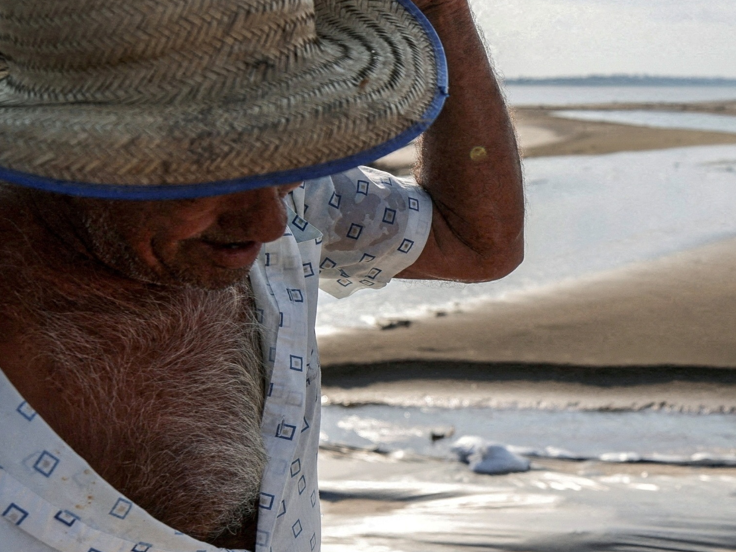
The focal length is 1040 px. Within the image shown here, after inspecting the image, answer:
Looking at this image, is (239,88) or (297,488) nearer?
(239,88)

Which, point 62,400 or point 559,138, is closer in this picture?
point 62,400

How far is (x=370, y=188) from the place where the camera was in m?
1.46

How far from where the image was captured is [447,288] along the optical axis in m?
10.5

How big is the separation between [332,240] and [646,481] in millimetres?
3621

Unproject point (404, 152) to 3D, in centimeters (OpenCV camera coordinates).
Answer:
(91, -287, 2498)

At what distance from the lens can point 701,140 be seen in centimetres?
3069

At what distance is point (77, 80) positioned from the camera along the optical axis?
91 cm

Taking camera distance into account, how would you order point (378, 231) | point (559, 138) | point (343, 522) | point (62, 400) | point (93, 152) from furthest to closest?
1. point (559, 138)
2. point (343, 522)
3. point (378, 231)
4. point (62, 400)
5. point (93, 152)

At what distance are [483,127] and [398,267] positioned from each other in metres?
0.23

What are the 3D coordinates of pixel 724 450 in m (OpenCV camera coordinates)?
(2.11, 1.02, 5.91)

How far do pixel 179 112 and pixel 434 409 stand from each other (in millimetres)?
6252

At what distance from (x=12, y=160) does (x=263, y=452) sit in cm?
47

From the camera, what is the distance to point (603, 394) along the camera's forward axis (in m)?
7.18

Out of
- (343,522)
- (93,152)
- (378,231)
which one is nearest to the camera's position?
(93,152)

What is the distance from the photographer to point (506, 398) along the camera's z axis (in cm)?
723

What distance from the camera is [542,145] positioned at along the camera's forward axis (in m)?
29.3

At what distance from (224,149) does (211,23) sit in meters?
0.12

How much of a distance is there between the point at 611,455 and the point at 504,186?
4.16 meters

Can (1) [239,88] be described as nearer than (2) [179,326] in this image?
Yes

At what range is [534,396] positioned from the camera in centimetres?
726

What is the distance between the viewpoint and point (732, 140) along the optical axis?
30.4 meters

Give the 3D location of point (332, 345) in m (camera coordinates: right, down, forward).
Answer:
(-0.26, 0.55, 8.15)
